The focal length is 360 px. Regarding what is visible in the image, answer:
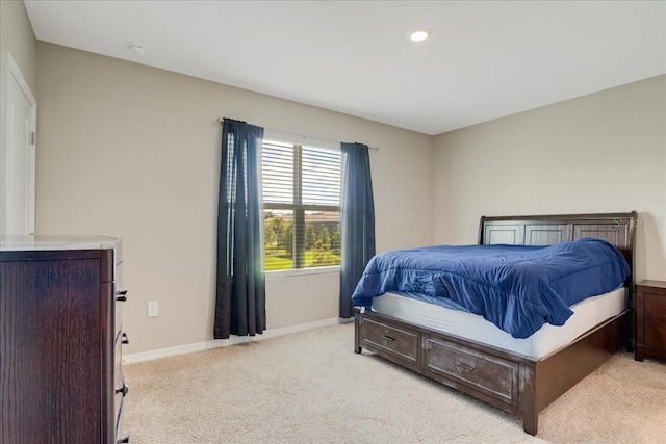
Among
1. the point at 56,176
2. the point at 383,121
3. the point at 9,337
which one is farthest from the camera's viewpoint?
the point at 383,121

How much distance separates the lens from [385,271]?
112 inches

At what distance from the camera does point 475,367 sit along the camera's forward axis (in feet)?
7.13

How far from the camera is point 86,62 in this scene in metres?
2.73

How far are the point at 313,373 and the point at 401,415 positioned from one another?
795mm

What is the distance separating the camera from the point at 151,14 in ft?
7.32

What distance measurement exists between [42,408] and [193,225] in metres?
2.47

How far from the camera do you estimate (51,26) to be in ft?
7.84

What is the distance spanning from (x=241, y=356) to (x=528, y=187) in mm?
3454

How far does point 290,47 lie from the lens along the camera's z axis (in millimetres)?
2621

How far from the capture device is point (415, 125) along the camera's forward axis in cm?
460

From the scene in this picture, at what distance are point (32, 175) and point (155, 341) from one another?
1.52m

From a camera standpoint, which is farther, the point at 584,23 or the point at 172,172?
the point at 172,172

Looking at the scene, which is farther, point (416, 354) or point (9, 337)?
point (416, 354)

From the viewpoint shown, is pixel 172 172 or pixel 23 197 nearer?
pixel 23 197

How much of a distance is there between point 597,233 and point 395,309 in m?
2.17

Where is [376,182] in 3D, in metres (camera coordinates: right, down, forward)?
(0.53, -0.49, 4.44)

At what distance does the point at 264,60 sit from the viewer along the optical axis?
284cm

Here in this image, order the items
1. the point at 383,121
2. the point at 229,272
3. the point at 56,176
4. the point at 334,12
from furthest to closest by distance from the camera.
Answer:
1. the point at 383,121
2. the point at 229,272
3. the point at 56,176
4. the point at 334,12

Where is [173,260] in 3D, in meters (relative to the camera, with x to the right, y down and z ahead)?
(-1.35, 0.33, 3.06)

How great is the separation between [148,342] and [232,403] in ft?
3.80

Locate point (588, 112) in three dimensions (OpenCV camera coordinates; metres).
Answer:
(2.50, -1.07, 3.54)

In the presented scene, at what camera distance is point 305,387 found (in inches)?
96.3
